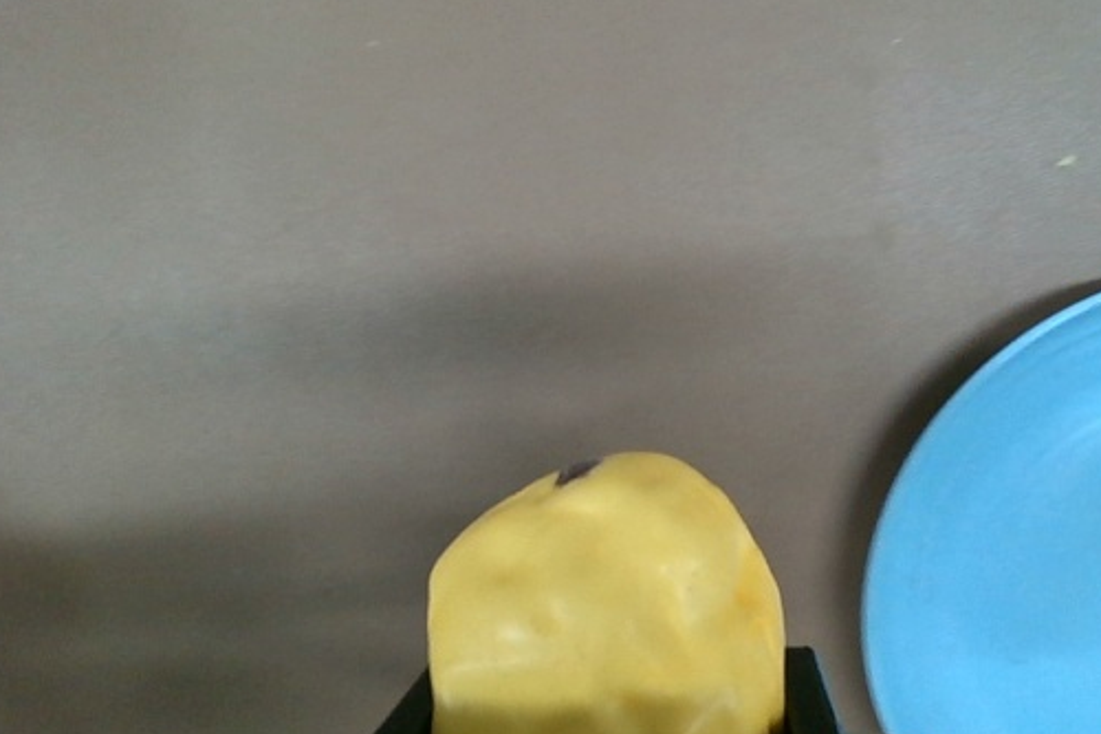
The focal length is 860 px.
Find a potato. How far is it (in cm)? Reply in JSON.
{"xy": [604, 679], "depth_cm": 12.6}
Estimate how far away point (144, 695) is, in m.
0.301
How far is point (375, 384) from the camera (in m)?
0.273
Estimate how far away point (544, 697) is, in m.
0.127
